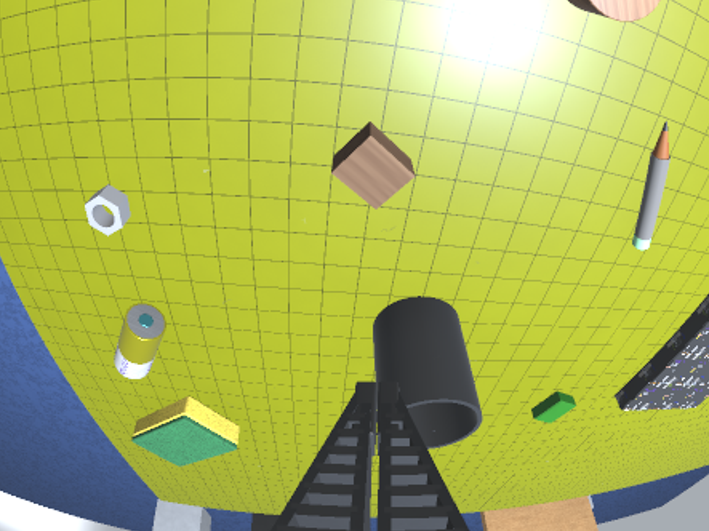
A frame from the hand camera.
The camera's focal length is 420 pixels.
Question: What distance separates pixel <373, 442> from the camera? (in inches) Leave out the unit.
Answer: 4.8

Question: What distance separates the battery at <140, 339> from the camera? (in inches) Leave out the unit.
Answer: 10.7

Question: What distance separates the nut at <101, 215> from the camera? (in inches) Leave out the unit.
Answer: 9.4

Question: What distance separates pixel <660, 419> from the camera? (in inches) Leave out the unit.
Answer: 17.9

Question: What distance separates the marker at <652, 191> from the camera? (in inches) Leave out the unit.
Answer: 8.6

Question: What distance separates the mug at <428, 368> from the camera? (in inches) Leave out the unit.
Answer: 9.6

